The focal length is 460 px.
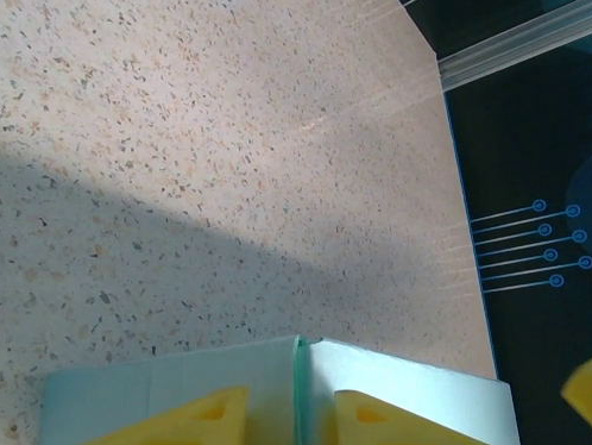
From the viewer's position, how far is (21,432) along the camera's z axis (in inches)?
5.24

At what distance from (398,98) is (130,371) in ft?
1.580

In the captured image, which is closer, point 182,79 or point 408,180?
point 182,79

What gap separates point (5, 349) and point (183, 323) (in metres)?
0.073

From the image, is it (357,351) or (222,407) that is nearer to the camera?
(222,407)

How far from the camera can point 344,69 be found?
0.418m

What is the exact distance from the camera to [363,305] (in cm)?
33.9

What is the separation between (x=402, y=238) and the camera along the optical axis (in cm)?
44.0

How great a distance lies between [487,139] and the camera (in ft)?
2.415

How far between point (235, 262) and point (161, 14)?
0.425 feet

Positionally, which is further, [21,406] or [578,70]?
[578,70]

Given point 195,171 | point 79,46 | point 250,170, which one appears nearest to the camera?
point 79,46

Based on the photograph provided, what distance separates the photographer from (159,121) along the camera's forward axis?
215 millimetres

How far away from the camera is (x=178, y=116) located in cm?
22.7

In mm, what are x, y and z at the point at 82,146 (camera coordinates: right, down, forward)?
(-82, -29, 177)

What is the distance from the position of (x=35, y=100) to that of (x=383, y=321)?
0.925 feet

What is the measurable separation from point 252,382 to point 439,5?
695 mm

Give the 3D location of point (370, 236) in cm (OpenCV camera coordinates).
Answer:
(6.0, 1.2, 37.8)

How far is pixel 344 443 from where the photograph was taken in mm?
67

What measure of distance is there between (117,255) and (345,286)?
18.2 centimetres

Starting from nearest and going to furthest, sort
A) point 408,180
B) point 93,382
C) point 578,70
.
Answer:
point 93,382
point 408,180
point 578,70

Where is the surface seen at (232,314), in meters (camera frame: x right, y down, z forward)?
(-0.031, 0.045, 0.222)

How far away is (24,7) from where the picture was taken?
0.563ft
